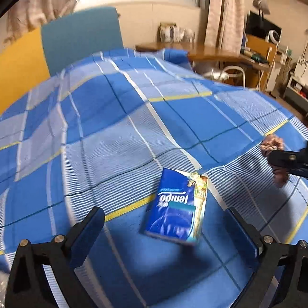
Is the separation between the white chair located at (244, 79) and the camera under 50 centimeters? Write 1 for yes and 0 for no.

0

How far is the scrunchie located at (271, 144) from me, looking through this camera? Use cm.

14.7 centimeters

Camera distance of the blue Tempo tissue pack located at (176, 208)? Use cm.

13.1 centimeters

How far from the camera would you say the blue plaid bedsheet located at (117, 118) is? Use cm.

25.7 centimeters

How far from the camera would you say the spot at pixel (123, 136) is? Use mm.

230 millimeters

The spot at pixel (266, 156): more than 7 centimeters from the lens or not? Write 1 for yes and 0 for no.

1

